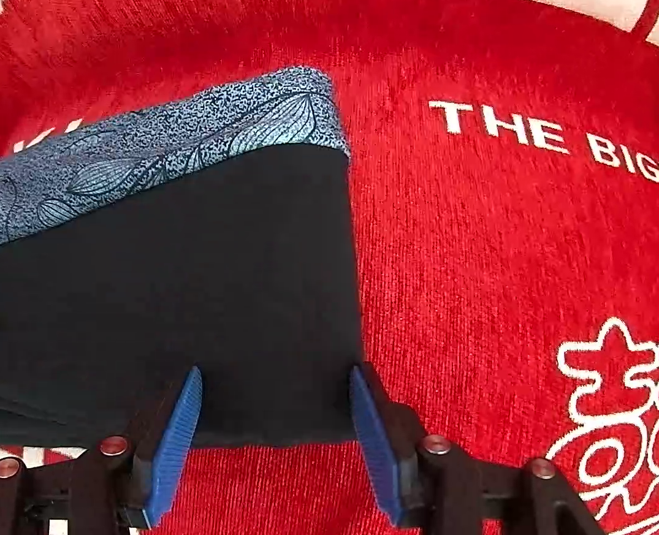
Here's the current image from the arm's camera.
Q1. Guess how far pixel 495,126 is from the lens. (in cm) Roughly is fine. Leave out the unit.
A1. 19

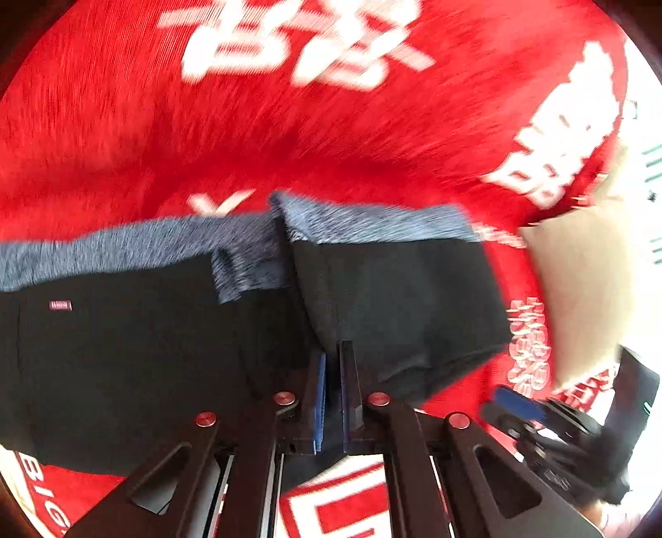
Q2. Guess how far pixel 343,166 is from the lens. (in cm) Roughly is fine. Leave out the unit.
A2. 25

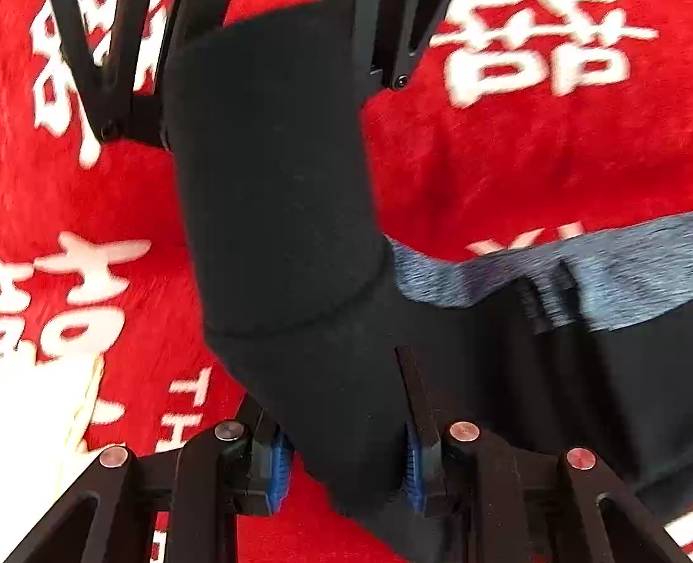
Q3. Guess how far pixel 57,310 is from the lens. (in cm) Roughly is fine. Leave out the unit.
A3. 33

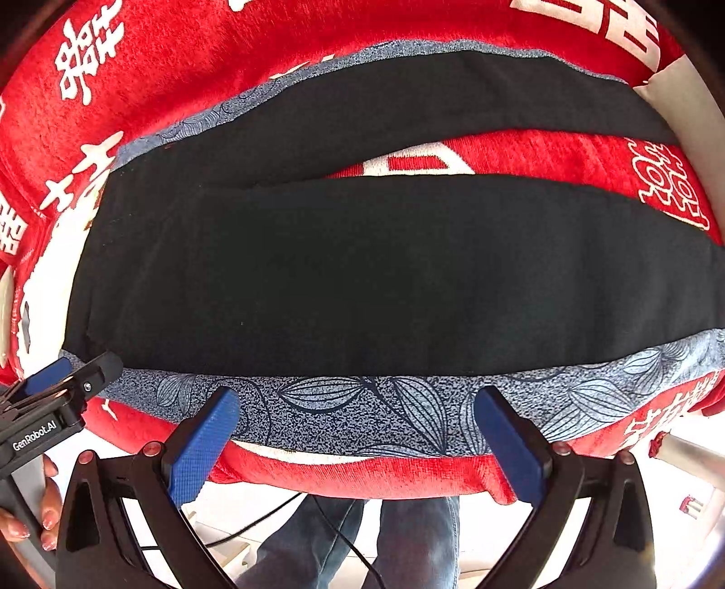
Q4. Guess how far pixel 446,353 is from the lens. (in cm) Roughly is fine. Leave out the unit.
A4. 15

